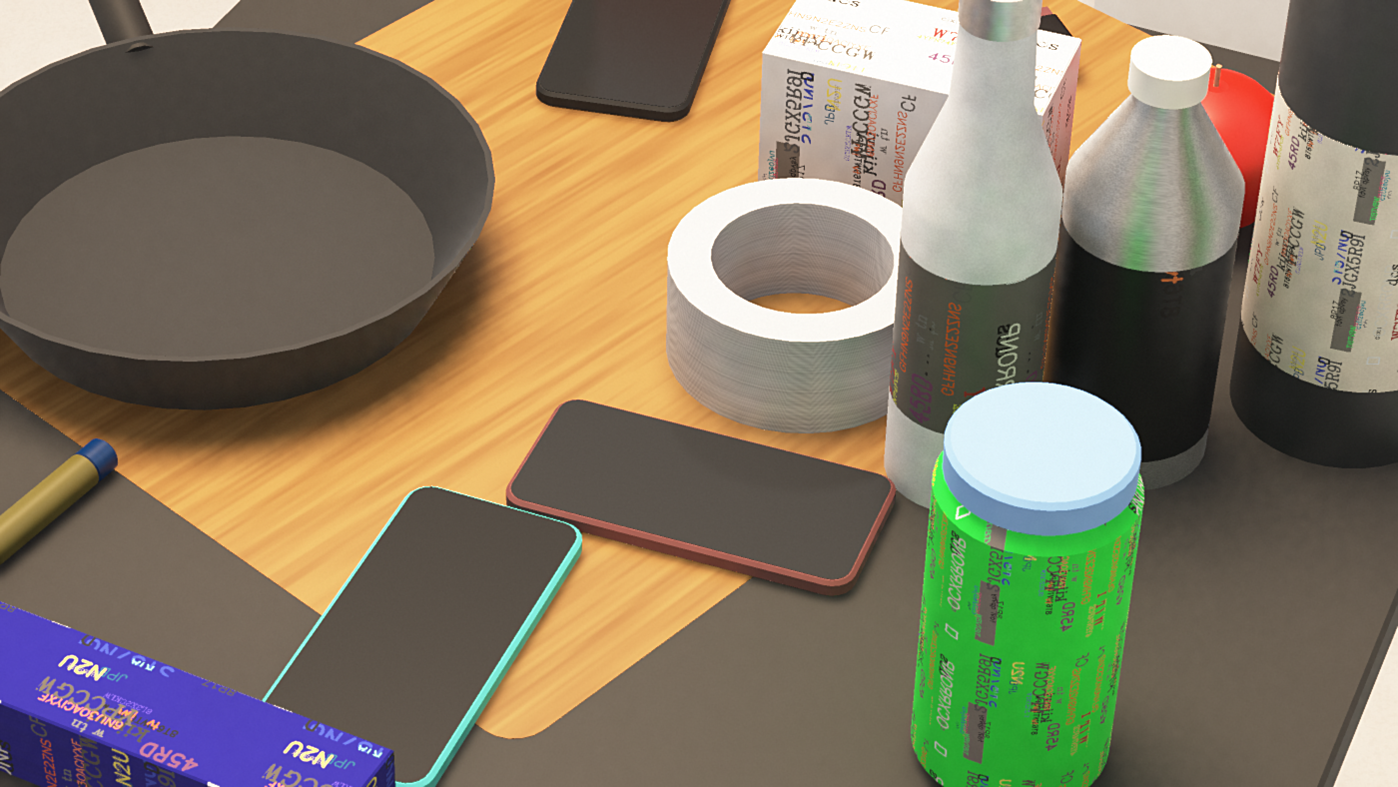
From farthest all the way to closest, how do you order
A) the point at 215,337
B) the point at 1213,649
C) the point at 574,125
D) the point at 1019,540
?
the point at 574,125 > the point at 215,337 > the point at 1213,649 > the point at 1019,540

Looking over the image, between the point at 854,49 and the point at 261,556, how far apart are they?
34.8cm

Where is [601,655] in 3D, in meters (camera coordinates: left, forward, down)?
(0.037, 1.260, 0.099)

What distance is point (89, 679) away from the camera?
119.2 cm

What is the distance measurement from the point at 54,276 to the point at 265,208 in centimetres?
9.9

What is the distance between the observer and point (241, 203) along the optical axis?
4.824ft

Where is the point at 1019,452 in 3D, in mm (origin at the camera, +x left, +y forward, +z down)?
(-108, 1128, 20)

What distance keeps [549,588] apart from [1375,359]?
13.32 inches

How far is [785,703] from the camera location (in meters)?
1.243

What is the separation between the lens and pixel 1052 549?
44.00 inches

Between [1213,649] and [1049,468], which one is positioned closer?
[1049,468]

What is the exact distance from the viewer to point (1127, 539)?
113.3cm

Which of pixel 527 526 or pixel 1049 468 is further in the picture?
pixel 527 526

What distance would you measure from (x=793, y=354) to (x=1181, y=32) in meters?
1.596

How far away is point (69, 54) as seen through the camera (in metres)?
2.842

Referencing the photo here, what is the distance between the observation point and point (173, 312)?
4.625 feet

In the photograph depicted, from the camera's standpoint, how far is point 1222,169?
1266 mm
